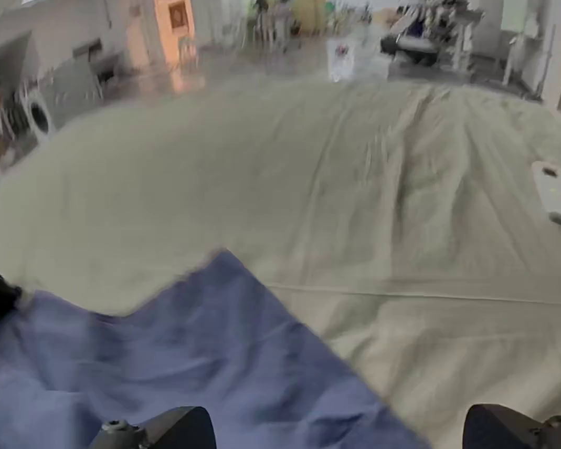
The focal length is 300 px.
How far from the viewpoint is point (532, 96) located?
7.325 feet

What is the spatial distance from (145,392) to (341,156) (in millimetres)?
366

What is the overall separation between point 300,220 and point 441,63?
4111 mm

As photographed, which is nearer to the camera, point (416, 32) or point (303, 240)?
point (303, 240)

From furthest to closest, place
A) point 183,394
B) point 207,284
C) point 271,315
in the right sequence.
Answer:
1. point 207,284
2. point 271,315
3. point 183,394

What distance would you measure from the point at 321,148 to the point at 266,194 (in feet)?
0.433

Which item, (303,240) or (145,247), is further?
(145,247)

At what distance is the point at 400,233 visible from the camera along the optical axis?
27.7 cm

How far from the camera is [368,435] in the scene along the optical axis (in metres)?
0.140

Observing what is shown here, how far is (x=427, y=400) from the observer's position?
0.153 m

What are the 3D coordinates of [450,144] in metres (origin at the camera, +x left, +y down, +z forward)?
(-0.263, -0.138, 0.416)

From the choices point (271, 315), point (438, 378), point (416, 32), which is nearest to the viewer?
point (438, 378)

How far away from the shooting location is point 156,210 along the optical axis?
0.379 meters

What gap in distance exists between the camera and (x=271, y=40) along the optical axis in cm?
529.0

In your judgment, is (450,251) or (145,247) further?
(145,247)

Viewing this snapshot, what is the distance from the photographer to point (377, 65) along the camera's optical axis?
2.723 m

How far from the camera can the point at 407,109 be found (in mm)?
550

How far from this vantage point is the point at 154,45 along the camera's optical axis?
6284 mm

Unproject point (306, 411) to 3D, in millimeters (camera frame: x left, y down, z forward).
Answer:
(-12, 117, 162)

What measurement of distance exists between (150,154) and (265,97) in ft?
1.033

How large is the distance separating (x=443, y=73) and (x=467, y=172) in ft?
11.347

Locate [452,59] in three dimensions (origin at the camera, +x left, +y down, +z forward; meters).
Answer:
(-2.183, -2.393, 3.277)

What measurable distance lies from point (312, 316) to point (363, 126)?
0.382 m
